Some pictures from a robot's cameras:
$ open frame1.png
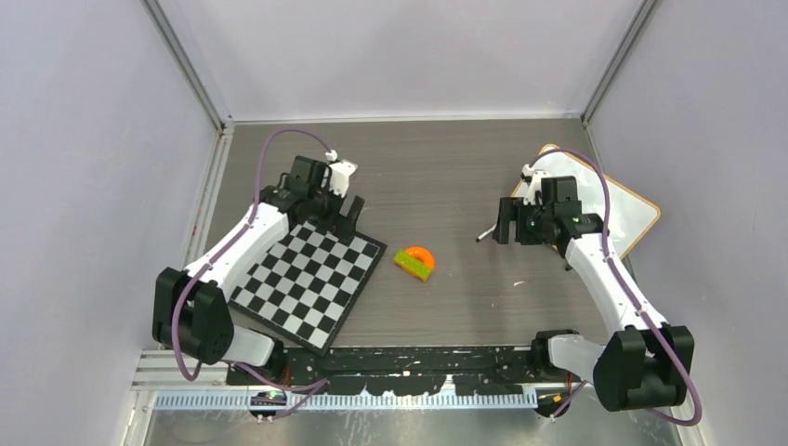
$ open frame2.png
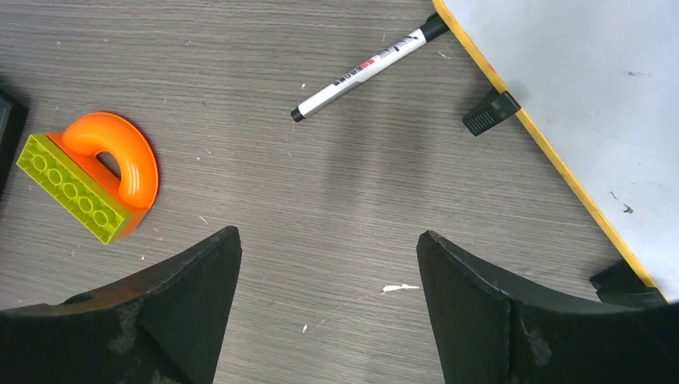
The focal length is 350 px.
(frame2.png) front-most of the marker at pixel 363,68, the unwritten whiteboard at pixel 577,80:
the unwritten whiteboard
